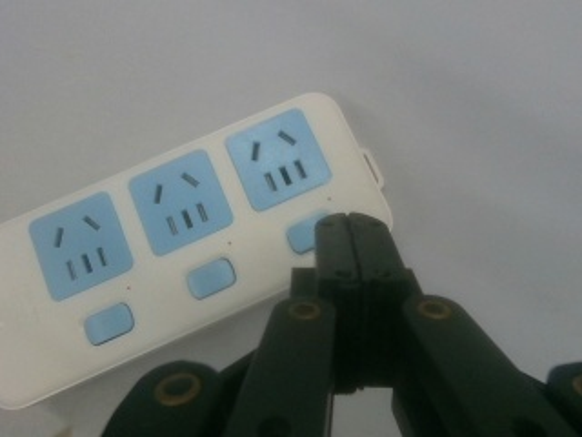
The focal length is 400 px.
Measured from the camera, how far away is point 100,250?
157mm

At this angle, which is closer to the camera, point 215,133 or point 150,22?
point 215,133

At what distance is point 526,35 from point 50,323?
0.828ft

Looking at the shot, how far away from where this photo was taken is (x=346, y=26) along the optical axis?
199mm

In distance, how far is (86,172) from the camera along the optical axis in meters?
0.19

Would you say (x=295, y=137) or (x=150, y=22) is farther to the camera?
(x=150, y=22)

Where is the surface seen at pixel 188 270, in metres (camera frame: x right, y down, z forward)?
(-0.039, 0.020, 0.154)

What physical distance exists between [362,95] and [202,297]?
0.396 ft

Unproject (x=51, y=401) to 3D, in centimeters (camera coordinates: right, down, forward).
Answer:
(-10.5, 8.0, 17.8)

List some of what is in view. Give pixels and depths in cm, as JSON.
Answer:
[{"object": "power strip", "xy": [153, 264], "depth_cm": 15.5}]

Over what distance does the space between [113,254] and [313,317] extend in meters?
0.11

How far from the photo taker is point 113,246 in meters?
0.16

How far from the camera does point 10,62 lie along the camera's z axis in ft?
0.68

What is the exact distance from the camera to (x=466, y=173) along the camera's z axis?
18.3cm

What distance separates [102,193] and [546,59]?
217mm

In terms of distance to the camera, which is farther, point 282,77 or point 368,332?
point 282,77

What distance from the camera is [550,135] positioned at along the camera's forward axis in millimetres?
184

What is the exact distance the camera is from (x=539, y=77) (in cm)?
18.9
